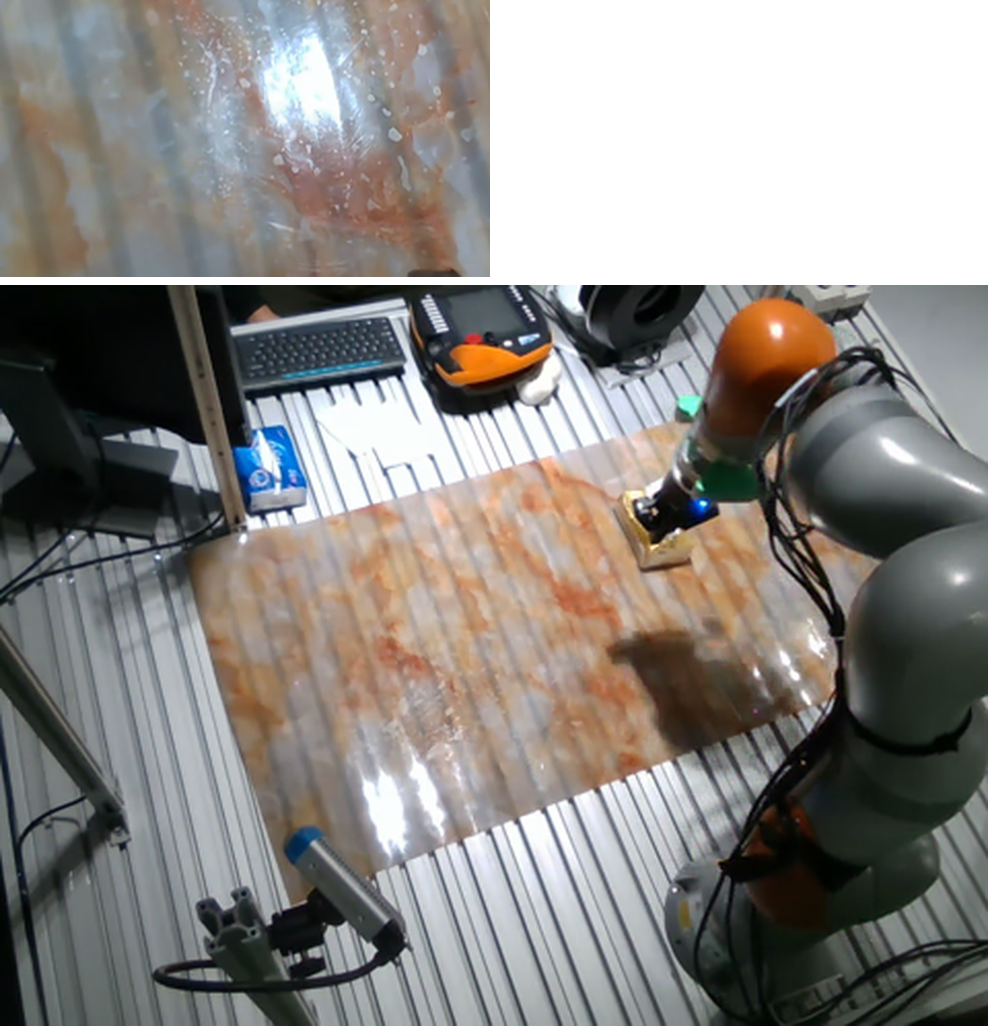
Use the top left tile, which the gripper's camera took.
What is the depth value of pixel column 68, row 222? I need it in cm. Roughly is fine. 46 centimetres
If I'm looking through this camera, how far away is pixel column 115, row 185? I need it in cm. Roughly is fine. 45 centimetres
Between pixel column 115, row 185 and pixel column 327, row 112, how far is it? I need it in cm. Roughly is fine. 14 centimetres
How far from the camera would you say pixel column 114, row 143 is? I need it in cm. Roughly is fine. 46 centimetres
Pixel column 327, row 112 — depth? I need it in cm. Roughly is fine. 44 centimetres
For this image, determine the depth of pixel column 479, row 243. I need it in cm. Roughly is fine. 42 centimetres
